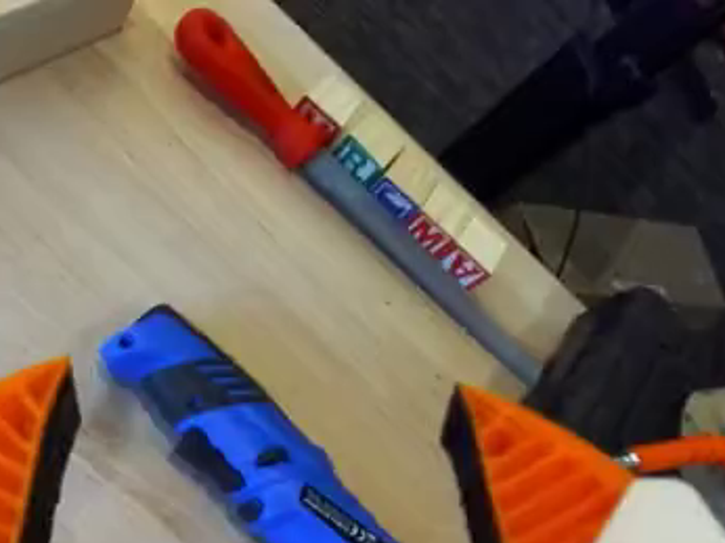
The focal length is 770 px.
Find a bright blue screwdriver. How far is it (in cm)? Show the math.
Location: (273, 489)
Edge pixels: (246, 528), (326, 454)
Size in pixels = sqrt((326 - 246)^2 + (528 - 454)^2) = 109 px
Real size ≈ 5.1 cm
Depth = focal length * real size / size in pixels = 770 * 5.1 / 109 = 36.0 cm
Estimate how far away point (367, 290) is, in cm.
45.7
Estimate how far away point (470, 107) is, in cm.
206.2
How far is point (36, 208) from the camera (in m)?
0.381
